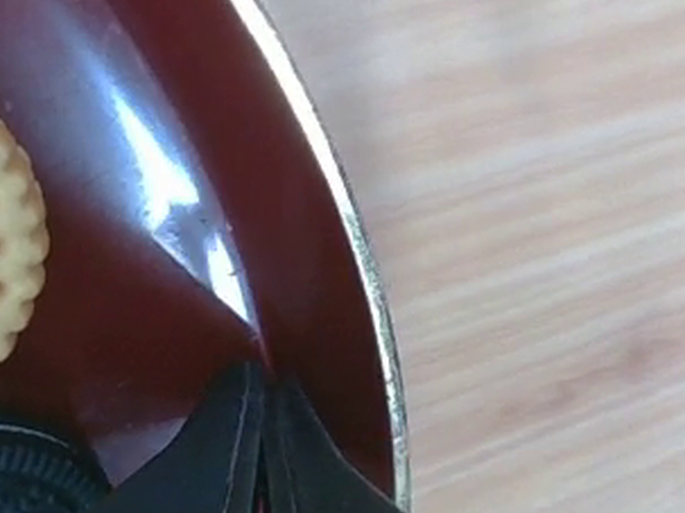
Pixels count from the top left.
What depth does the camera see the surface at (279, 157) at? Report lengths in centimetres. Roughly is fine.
about 12cm
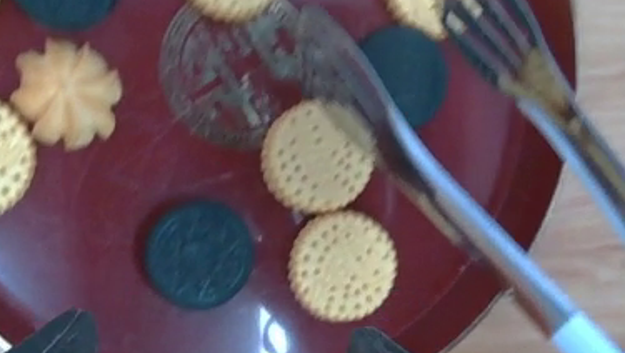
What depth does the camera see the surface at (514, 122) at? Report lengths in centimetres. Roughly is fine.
about 36cm
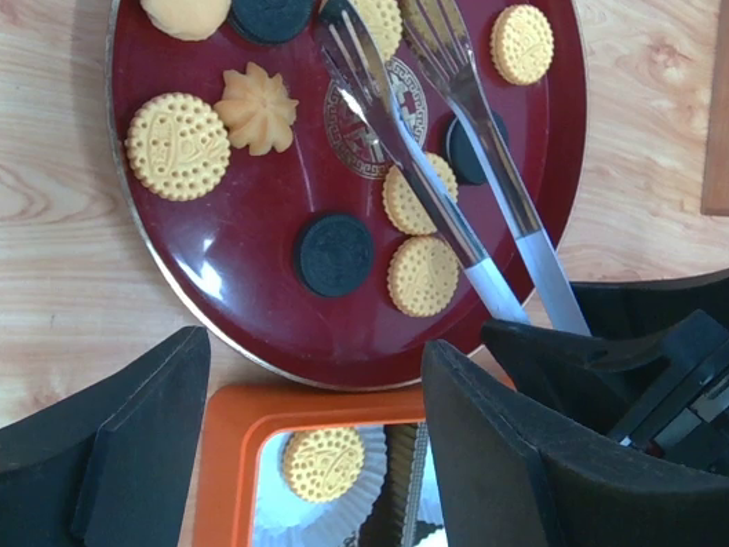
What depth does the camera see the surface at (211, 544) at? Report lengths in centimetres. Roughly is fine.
about 28cm
